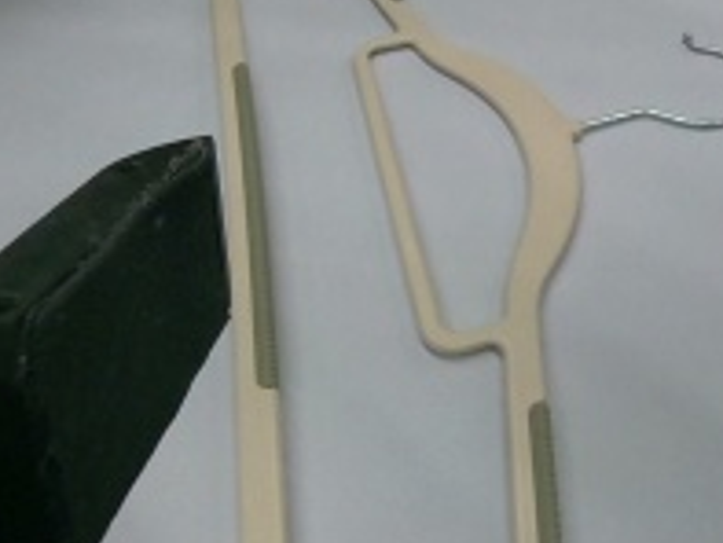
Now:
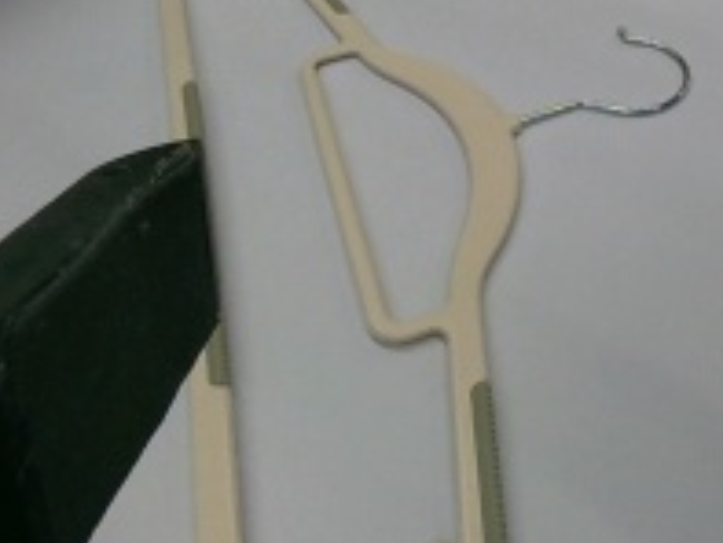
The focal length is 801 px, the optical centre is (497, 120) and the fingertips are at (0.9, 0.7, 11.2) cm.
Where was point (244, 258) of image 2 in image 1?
[294, 254]
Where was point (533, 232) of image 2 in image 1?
[594, 246]
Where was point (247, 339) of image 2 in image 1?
[297, 340]
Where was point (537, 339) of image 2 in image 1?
[597, 359]
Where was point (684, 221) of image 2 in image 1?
out of view
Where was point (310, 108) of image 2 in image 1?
[363, 99]
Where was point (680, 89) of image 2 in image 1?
out of view
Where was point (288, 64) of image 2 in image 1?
[341, 51]
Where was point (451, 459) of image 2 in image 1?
[506, 481]
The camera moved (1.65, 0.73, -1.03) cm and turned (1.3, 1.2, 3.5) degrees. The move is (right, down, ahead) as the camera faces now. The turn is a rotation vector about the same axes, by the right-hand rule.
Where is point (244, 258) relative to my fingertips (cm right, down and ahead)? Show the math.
Same point in image 1: (294, 254)
Lens distortion: small
With the camera's turn undone = (294, 254) rotated by (-1.3, -1.2, -3.5) degrees = (284, 286)
Parallax in x = 284 − 244 = 40 px
Pixels from centre = 284 − 497 = -213 px
Depth = (focal length × move right − pixels from centre × move ahead) ÷ parallax = (801 × 1.65 − (-213) × (-1.03)) ÷ 40 = (1321.65 − 219.39) ÷ 40 = 1102.26 ÷ 40 = 27.6 cm
Right of the camera = (x − centre x) × depth ÷ focal length = (244 − 497) × 27.6 ÷ 801 = -8.7 cm
Down from the camera = (y − centre y) × depth ÷ focal length = (258 − 120) × 27.6 ÷ 801 = 4.8 cm
From the fingertips = (right, down, depth) − fingertips = (-8.7, 4.8, 27.6) − (0.9, 0.7, 11.2) = (-9.6, 4.1, 16.4) cm
Between the fingers? no
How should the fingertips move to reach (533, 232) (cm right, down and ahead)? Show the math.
Same point in image 1: (594, 246)
Lens distortion: small
With the camera's turn undone = (594, 246) rotated by (-1.3, -1.2, -3.5) degrees = (585, 259)
Parallax in x = 585 − 533 = 52 px
Pixels from centre = 585 − 497 = 88 px
Depth = (focal length × move right − pixels from centre × move ahead) ÷ parallax = (801 × 1.65 − 88 × (-1.03)) ÷ 52 = (1321.65 − (-90.64)) ÷ 52 = 1412.29 ÷ 52 = 27.2 cm
Right of the camera = (x − centre x) × depth ÷ focal length = (533 − 497) × 27.2 ÷ 801 = 1.2 cm
Down from the camera = (y − centre y) × depth ÷ focal length = (232 − 120) × 27.2 ÷ 801 = 3.8 cm
From the fingertips = (right, down, depth) − fingertips = (1.2, 3.8, 27.2) − (0.9, 0.7, 11.2) = (0.3, 3.1, 16.0) cm
Between the fingers? no
